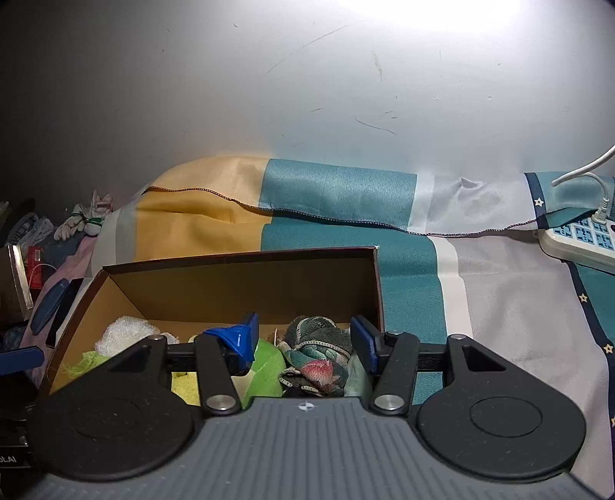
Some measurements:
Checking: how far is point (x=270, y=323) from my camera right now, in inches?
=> 12.8 in
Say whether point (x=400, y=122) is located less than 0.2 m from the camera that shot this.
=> no
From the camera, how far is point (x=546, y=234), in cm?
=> 29.3 cm
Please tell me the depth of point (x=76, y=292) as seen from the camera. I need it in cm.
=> 44.1 cm
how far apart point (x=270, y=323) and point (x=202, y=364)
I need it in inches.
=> 10.2 in
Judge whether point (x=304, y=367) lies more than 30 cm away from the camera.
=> no
